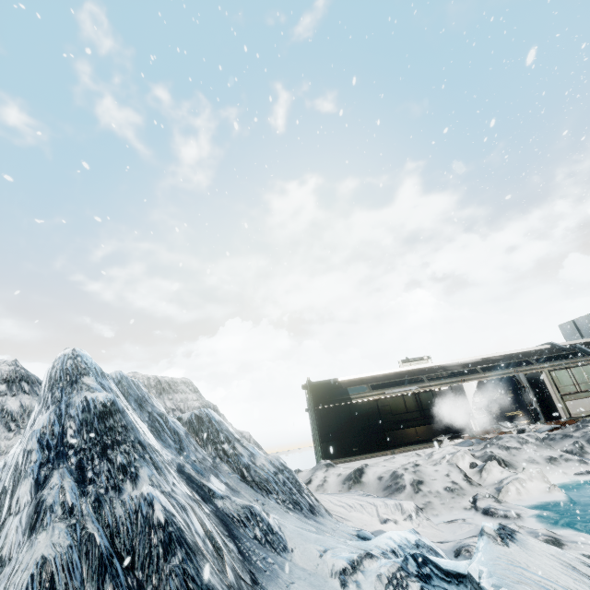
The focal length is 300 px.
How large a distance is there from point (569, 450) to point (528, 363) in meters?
13.8

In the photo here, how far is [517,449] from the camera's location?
12.3 m

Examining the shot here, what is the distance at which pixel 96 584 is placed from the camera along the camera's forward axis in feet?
9.65

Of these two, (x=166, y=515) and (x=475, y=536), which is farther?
(x=475, y=536)

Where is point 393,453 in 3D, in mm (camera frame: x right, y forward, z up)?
(5159, 15500, -8307)

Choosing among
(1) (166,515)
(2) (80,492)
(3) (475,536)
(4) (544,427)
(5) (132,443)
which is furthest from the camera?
(4) (544,427)

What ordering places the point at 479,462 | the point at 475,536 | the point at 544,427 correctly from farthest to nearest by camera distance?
the point at 544,427 → the point at 479,462 → the point at 475,536

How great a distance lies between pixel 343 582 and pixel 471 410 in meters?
16.0

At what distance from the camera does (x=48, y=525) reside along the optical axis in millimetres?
3404

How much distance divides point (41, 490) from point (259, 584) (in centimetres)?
306

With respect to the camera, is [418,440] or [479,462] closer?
[479,462]

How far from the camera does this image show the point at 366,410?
17.0 metres

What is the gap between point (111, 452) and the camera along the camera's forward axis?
432 centimetres

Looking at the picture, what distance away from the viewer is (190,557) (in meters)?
3.23

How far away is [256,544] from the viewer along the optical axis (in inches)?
172

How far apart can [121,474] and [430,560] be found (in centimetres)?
435

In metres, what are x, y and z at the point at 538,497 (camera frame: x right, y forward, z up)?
(7.52, 9.10, -6.24)

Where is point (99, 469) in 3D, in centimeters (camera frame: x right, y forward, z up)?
(-272, 410, -243)

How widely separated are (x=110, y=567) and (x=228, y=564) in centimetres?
132

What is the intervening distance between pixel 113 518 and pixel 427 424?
17.0m

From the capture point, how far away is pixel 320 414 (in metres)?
17.0

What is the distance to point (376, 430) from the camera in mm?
16609

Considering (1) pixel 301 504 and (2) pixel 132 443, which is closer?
(2) pixel 132 443
